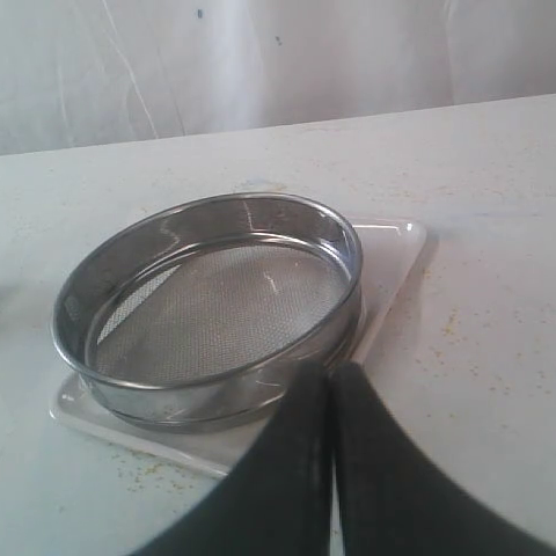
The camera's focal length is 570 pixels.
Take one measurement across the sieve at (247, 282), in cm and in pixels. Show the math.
Real size ≈ 19.5 cm
Opposite edges: (92, 392), (342, 216)
Apparent size = √((342 − 92)² + (392 − 216)²) = 306 px
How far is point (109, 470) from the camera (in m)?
0.330
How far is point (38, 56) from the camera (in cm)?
85.1
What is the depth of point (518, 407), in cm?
31.3
